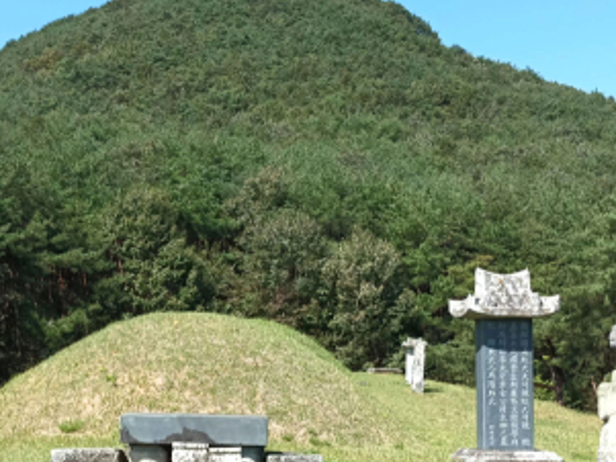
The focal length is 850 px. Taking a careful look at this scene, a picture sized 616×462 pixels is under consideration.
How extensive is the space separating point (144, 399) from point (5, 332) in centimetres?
1685

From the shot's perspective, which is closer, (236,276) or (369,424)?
(369,424)

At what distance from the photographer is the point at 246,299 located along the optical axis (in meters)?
34.7

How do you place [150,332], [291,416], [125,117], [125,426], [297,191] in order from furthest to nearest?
[125,117], [297,191], [150,332], [291,416], [125,426]

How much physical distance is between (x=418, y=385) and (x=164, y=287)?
38.9 ft

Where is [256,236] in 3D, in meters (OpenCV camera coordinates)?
(-2.23, 0.23, 36.49)

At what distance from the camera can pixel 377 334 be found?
3409cm

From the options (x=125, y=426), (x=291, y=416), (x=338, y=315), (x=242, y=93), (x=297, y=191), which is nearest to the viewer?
(x=125, y=426)

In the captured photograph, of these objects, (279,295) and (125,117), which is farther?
(125,117)

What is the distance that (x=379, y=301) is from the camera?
1343 inches

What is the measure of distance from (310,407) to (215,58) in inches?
2677

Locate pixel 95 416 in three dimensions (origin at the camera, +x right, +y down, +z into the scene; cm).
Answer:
(-403, 351, 1559)

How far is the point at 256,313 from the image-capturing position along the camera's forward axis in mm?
34615

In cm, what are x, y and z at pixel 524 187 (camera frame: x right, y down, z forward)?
(1060, -212, 4350)

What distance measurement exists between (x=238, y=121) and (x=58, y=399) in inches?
1896

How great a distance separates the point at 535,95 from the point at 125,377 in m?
65.4

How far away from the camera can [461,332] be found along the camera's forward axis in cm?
3490

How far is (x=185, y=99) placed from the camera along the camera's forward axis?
69.0m

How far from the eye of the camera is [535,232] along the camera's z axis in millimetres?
35848

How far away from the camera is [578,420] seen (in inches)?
907

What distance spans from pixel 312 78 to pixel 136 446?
6884 cm

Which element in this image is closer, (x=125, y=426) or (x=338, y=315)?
(x=125, y=426)

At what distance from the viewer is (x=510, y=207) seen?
38160 mm
